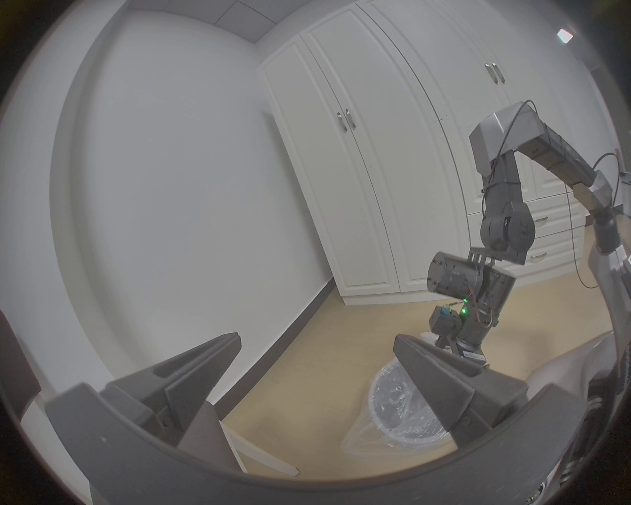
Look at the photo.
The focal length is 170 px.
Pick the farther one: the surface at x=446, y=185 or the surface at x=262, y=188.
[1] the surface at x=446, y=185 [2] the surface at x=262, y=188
[2]
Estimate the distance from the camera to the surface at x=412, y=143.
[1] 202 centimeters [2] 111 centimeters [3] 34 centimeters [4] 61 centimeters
[4]
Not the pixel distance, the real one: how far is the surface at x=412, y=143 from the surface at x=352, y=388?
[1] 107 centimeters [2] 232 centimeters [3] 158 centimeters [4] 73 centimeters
[1]
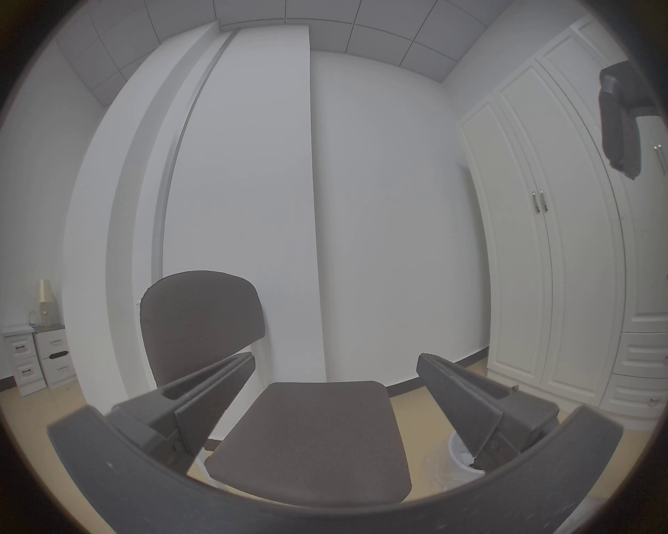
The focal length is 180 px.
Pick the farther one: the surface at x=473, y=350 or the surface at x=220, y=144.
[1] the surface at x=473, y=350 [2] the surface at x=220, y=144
[1]
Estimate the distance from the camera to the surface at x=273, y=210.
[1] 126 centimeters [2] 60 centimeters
[2]
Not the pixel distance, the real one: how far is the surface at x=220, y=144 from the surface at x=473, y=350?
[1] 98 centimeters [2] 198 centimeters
[2]
